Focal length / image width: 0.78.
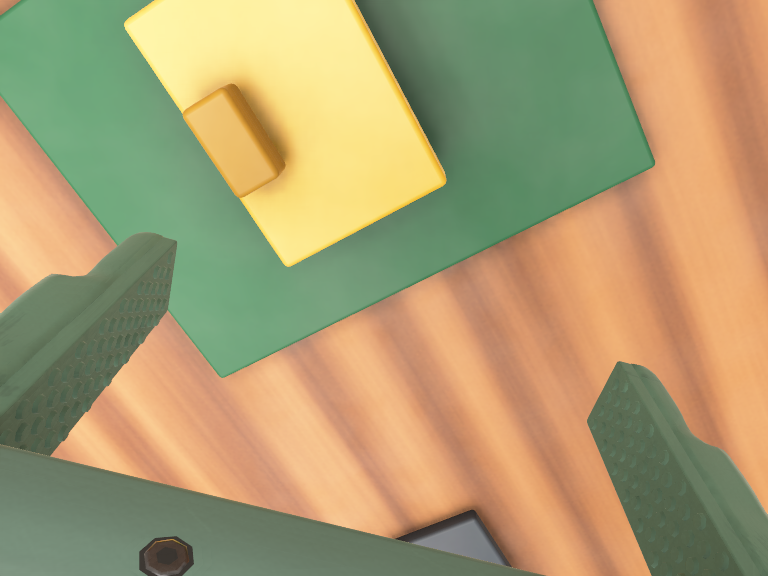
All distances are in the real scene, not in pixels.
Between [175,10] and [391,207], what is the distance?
86mm

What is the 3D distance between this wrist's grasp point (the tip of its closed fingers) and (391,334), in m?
0.115

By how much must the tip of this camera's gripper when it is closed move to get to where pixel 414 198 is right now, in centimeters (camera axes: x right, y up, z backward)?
(0.8, 4.1, -4.6)

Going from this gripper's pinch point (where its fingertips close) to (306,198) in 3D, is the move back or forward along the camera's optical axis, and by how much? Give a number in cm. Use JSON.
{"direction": "forward", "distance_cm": 4.7}

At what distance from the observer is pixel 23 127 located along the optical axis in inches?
9.28

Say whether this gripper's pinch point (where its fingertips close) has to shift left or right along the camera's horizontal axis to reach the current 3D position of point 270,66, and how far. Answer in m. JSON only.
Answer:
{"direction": "left", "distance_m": 0.036}

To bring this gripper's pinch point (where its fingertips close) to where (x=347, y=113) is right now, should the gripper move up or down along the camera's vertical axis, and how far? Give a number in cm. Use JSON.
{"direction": "up", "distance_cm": 6.6}

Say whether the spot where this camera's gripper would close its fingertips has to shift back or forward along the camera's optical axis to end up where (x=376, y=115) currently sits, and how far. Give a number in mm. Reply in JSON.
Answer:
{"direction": "forward", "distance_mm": 35}

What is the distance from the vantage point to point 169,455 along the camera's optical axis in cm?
30.1

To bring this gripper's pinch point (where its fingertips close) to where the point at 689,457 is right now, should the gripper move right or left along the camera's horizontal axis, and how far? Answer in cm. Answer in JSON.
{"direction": "right", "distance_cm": 5.8}

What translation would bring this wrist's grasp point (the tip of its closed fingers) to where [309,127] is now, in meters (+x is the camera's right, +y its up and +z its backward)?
(-0.026, 0.062, -0.037)

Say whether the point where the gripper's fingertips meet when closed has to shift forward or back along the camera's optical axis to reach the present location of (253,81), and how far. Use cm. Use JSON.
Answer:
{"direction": "forward", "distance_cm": 3.2}

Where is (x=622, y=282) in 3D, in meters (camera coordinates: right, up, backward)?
(0.099, 0.002, -0.252)

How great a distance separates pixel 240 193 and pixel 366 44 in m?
0.058

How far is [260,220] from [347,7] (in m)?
0.072

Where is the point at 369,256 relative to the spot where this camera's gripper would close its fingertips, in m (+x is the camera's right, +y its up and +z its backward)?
(-0.008, 0.024, -0.091)

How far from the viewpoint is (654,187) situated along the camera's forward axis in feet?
0.772

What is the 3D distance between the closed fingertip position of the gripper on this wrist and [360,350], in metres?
0.121

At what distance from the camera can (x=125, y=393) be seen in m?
0.286

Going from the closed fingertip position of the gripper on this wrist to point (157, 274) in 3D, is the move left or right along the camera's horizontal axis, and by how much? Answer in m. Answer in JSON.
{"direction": "left", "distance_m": 0.052}
